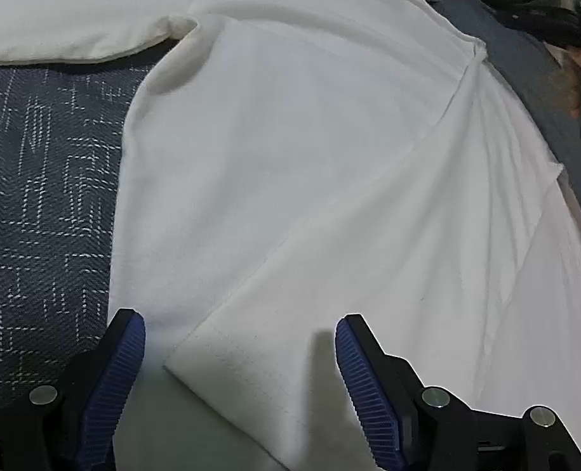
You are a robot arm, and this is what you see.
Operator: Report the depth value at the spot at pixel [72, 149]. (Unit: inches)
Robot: 4.2
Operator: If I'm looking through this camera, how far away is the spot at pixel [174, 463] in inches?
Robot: 3.4
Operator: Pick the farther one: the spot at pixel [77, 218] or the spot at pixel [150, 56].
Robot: spot at pixel [150, 56]
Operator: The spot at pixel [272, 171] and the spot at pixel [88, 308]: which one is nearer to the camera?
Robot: spot at pixel [88, 308]
